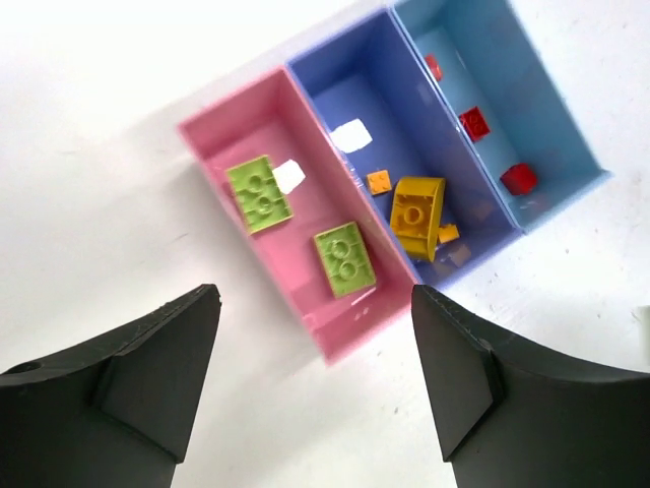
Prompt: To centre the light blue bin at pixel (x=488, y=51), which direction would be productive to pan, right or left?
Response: right

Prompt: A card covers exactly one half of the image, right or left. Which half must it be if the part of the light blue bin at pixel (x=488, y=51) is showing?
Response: left

